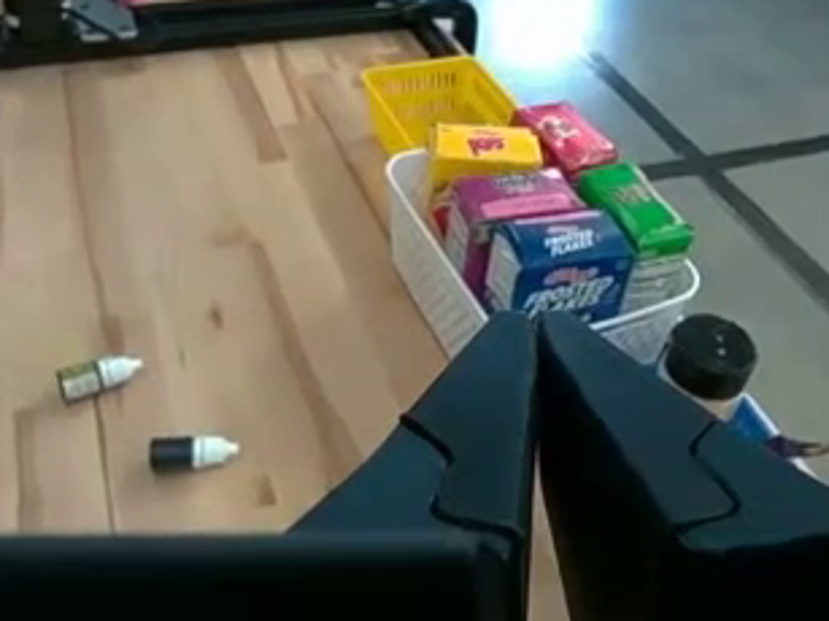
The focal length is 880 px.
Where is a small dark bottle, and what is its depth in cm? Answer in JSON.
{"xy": [708, 357], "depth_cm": 45.9}
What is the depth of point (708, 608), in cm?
5.3
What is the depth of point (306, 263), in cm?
64.4
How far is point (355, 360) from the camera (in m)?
0.577
